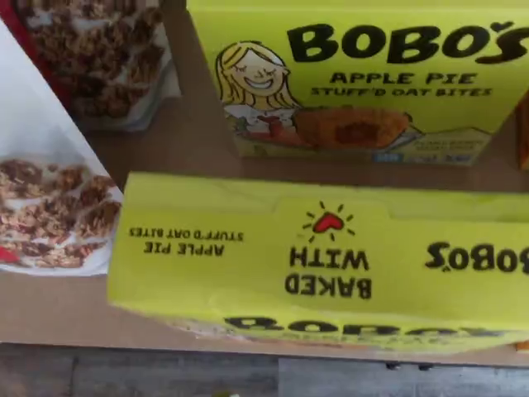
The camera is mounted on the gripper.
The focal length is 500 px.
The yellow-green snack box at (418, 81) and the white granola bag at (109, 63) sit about 18 cm from each other.
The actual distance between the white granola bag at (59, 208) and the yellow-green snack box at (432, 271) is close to 18 cm.
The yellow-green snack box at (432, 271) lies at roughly 16 cm from the camera.
